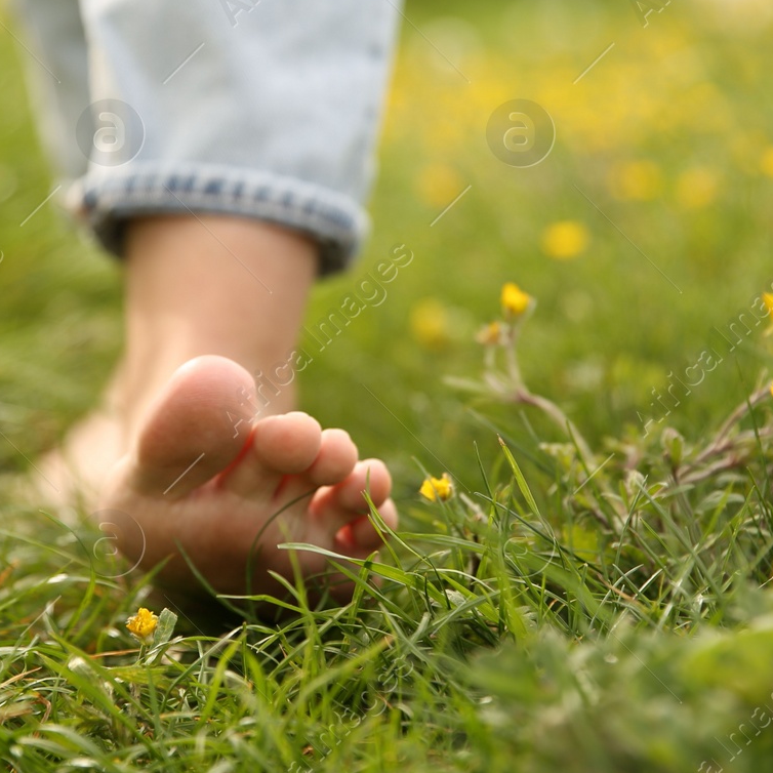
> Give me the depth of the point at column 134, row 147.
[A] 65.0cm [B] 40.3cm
A
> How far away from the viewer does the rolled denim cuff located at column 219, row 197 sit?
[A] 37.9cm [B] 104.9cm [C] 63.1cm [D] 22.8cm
C
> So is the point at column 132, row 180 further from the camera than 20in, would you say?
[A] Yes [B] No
A
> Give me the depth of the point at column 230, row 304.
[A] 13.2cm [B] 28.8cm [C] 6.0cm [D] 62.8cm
D
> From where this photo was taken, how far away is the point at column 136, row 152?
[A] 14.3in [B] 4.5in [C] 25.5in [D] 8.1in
C
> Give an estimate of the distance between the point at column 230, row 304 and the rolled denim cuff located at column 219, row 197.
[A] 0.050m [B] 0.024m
A
